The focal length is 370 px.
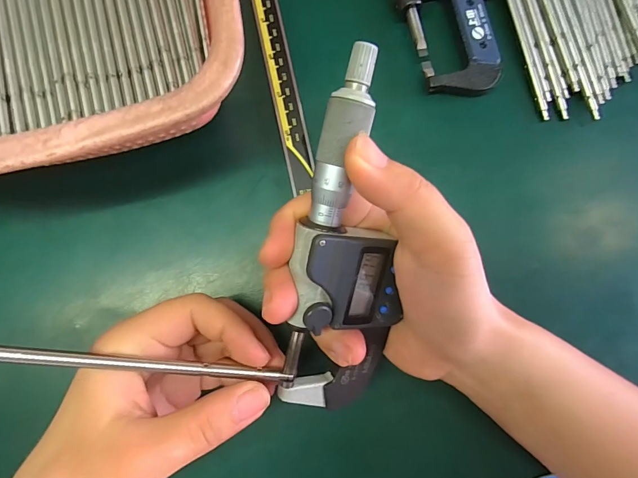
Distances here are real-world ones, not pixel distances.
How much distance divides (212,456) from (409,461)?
11.7 cm

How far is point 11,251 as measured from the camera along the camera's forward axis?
229 millimetres

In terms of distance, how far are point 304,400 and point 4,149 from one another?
165 mm

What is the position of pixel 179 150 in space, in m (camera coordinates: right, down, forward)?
(-0.084, -0.054, 0.228)

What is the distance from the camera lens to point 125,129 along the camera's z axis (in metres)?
0.155

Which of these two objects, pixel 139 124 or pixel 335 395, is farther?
pixel 335 395

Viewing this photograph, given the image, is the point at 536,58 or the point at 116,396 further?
the point at 536,58

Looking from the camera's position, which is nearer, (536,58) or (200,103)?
(200,103)

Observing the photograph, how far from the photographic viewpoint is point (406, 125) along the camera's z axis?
0.248 meters

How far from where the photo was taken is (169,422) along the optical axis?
0.146 metres

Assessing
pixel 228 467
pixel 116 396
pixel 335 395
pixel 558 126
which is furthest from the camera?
pixel 558 126

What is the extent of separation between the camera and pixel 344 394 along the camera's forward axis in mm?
182

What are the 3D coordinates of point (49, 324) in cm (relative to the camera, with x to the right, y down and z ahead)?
(-16.4, 5.3, 23.4)

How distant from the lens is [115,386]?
6.08 inches

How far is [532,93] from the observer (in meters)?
0.234

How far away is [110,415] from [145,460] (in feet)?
0.083

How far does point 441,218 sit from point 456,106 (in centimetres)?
14.7

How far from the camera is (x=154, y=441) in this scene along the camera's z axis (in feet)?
0.463

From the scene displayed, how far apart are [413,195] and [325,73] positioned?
0.513 ft

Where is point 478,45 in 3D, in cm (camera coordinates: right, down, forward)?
(10.3, -12.4, 22.8)

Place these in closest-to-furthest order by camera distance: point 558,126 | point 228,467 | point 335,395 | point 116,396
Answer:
point 116,396
point 335,395
point 228,467
point 558,126

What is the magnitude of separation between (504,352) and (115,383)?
16.2 centimetres

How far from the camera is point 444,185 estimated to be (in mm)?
251
